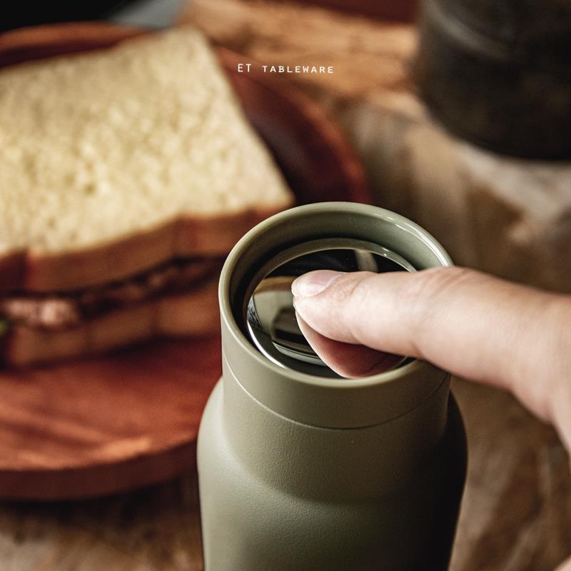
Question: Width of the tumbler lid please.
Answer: 4.1 centimeters.

